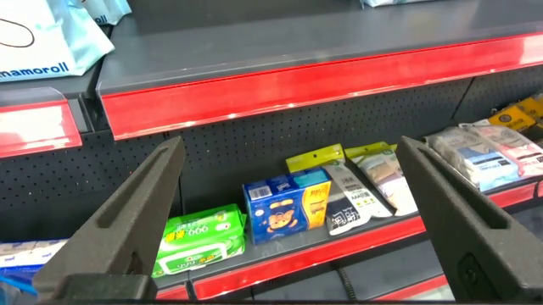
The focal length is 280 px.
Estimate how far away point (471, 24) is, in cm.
35.1
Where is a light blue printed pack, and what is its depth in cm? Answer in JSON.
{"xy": [55, 42], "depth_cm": 23.7}
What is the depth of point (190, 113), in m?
0.26
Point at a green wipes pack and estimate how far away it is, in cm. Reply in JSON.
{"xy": [202, 241], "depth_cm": 48.5}
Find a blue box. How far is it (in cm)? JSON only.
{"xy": [285, 198], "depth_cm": 50.7}
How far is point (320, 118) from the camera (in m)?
0.69
